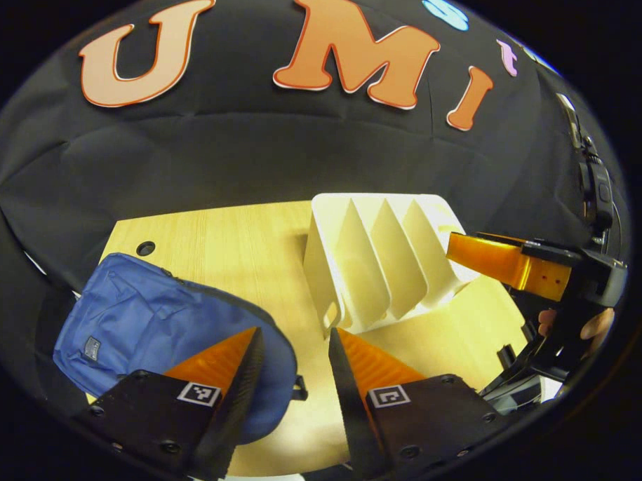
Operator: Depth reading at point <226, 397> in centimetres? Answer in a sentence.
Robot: Its depth is about 6cm.
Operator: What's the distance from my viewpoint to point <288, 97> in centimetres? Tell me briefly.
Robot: About 38cm.
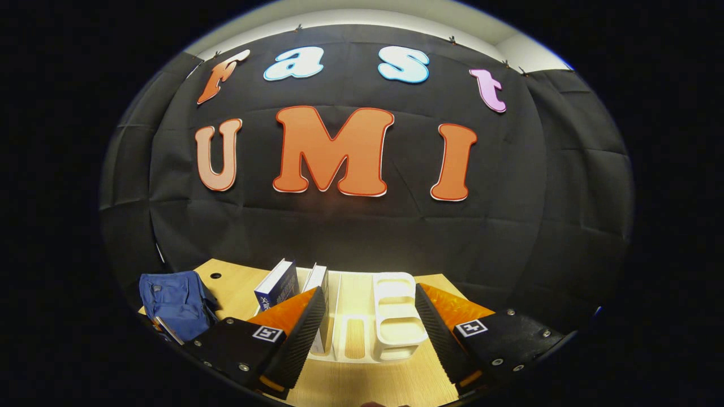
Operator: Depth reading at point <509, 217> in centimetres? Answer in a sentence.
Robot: Its depth is about 61cm.
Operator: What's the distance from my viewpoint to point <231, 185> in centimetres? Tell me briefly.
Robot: About 51cm.
